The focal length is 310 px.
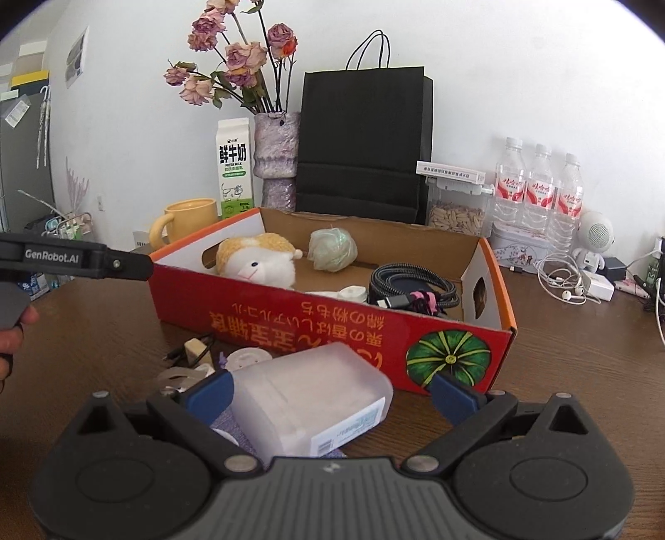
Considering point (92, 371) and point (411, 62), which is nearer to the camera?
point (92, 371)

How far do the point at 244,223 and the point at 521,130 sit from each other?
0.538 meters

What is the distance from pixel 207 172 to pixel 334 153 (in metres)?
0.497

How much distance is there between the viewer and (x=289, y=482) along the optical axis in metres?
0.050

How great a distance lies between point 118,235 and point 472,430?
1675mm

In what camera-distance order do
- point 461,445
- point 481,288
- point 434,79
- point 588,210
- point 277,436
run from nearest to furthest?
point 461,445 → point 277,436 → point 481,288 → point 588,210 → point 434,79

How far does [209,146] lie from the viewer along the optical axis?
78.9cm

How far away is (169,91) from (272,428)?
1.128 meters

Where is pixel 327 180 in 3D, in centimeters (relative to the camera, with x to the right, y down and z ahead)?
(-1.2, -23.4, 57.2)

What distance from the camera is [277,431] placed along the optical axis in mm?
134

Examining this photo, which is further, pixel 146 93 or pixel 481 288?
pixel 146 93

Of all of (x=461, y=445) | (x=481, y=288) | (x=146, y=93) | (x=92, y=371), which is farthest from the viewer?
(x=146, y=93)

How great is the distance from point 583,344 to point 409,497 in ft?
1.177

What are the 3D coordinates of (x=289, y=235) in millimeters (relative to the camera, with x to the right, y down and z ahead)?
(-65, -96, 451)

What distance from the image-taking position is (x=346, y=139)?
52.2cm

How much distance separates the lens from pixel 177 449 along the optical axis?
55 mm

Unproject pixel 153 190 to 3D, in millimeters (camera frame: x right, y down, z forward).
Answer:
(-689, -421, 990)

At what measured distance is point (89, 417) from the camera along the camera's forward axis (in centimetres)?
6.2

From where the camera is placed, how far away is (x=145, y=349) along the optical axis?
0.835ft

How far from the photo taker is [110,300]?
1.093 feet

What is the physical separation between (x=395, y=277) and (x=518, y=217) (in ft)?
1.175

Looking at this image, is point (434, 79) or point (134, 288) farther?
point (434, 79)

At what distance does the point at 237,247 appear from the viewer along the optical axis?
329 millimetres
